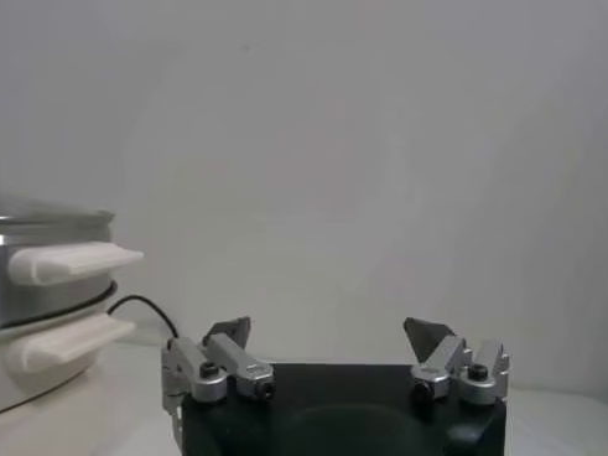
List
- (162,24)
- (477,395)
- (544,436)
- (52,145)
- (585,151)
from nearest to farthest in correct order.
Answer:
(477,395), (544,436), (585,151), (162,24), (52,145)

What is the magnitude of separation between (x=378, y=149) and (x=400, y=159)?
0.033 metres

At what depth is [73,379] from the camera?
327mm

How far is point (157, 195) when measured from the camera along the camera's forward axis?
641 mm

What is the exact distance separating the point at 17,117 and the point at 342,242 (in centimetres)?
59.2

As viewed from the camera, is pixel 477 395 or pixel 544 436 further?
pixel 544 436

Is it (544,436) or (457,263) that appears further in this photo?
(457,263)

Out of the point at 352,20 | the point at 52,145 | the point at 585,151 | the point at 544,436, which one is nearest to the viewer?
the point at 544,436

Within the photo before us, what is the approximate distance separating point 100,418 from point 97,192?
1.317 feet

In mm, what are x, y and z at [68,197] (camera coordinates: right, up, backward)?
(-393, 51, -680)

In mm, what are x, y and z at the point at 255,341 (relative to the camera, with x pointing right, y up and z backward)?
(-73, -171, -614)

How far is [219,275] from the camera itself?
2.043 feet

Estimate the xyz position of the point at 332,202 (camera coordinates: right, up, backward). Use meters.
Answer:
(0.041, 0.036, -0.577)

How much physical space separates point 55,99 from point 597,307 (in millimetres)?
865

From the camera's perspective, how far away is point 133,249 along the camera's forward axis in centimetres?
65.4

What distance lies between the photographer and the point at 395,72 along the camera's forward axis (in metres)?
0.546

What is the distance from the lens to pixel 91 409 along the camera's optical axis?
0.353m

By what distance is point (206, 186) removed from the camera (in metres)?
0.621

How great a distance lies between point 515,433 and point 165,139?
605 millimetres

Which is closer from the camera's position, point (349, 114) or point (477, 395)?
point (477, 395)

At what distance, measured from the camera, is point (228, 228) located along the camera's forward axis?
0.615 meters

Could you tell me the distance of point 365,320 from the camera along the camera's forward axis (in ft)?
1.888

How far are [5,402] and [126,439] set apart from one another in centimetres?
16.1
